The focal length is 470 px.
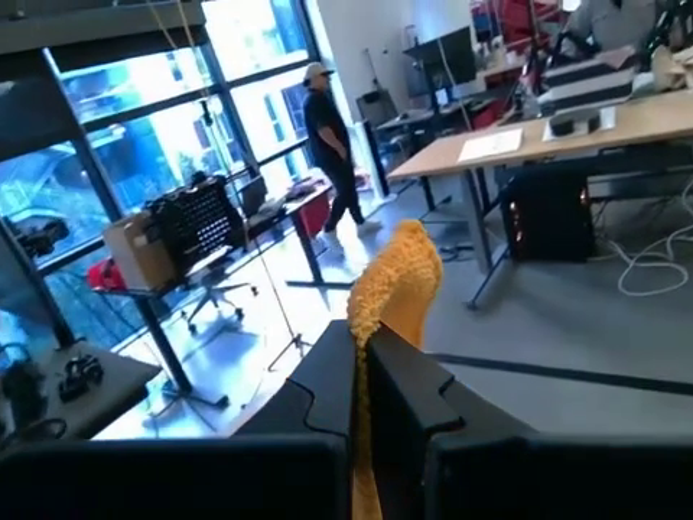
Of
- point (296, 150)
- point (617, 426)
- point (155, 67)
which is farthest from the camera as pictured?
point (296, 150)

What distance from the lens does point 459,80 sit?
3502mm

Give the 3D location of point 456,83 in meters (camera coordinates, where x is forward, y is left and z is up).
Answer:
(3.504, -0.804, 1.300)

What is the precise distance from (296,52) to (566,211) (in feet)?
10.200

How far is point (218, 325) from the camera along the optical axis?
3.727 meters

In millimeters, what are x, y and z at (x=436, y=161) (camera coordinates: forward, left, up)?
(2595, -485, 538)

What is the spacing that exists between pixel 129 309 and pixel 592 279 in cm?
333.5

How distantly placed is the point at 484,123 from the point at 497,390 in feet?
7.047

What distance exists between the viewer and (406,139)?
4.052m

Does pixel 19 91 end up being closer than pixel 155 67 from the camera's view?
Yes

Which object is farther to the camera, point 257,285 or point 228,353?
point 257,285

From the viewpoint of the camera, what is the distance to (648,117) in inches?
81.80

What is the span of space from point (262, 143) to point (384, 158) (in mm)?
1172

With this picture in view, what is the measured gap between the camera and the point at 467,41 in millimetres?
3489

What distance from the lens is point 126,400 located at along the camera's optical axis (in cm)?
102.2

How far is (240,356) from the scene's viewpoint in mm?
3172

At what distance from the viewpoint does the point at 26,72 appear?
10.337 ft
